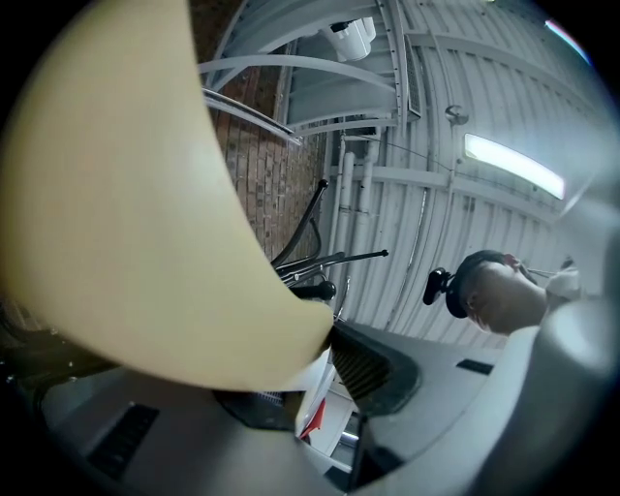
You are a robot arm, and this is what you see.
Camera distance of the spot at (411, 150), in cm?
116.4
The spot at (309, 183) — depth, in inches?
45.7
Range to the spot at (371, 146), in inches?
42.5
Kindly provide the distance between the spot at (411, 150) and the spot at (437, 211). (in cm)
68.3
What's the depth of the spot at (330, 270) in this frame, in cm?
148.8
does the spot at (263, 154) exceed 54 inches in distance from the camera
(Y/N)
N.
